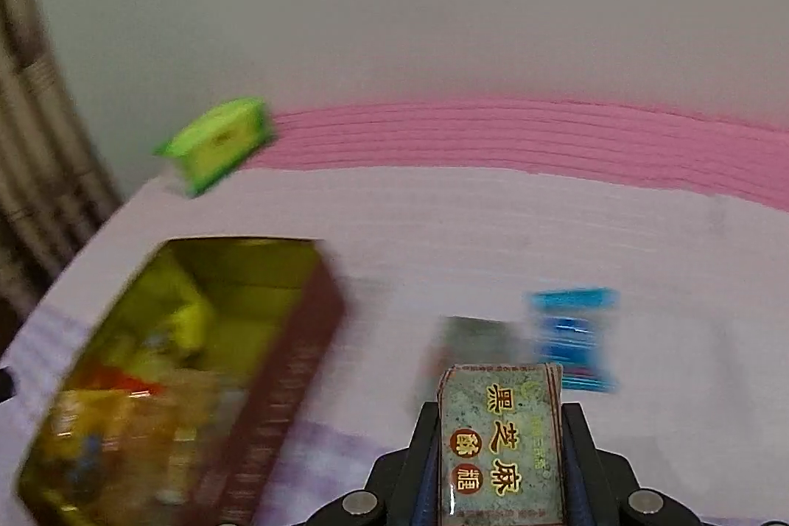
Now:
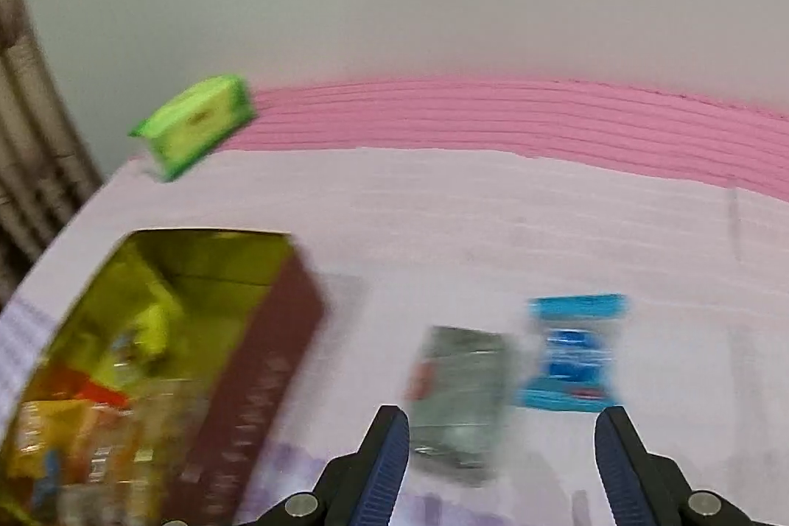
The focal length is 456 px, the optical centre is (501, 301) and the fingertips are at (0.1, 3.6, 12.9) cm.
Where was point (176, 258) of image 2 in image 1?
[207, 265]
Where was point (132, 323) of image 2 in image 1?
[167, 322]
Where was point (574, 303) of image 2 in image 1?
[571, 296]
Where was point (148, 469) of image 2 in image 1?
[185, 447]
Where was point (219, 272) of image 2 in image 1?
[249, 278]
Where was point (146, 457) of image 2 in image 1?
[183, 438]
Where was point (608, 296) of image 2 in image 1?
[601, 291]
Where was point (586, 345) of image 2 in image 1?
[581, 332]
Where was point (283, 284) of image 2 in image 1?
[311, 286]
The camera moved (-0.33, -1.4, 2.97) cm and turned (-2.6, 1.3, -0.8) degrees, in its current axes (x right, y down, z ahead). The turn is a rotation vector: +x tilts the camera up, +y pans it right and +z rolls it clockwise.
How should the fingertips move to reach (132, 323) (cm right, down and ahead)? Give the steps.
Match in image 1: (167, 322)
Lens distortion: too large to triangulate
Depth by eye: about 21.9 cm
Right of the camera: about -23.4 cm
Down from the camera: about 1.3 cm
Offset = (right, down, depth) - fingertips = (-23.4, 1.3, 21.9) - (0.1, 3.6, 12.9) = (-23.5, -2.3, 9.0) cm
Would closing now pinch that exact spot? no
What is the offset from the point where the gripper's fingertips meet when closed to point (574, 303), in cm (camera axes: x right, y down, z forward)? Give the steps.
Match in image 1: (571, 296)
Lens distortion: small
Without the rotation = (571, 296) rotated by (2.6, -1.3, 0.8) degrees = (561, 276)
Shift in y = 276 - 303 = -27 px
Pixels from centre = 276 - 301 = -25 px
Depth = (focal length * move down - pixels from centre * move ahead) / shift = (456 * (-1.4) - (-25) * 2.97) / (-27) = (-638.4 - (-74.25)) / (-27) = -564.15 / (-27) = 20.9 cm
Right of the camera = (x - centre x) * depth / focal length = (574 - 501) * 20.9 / 456 = 3.3 cm
Down from the camera = (y - centre y) * depth / focal length = (303 - 301) * 20.9 / 456 = 0.1 cm
Offset = (right, down, depth) - fingertips = (3.3, 0.1, 20.9) - (0.1, 3.6, 12.9) = (3.2, -3.5, 8.0) cm
Would closing now pinch that exact spot? no
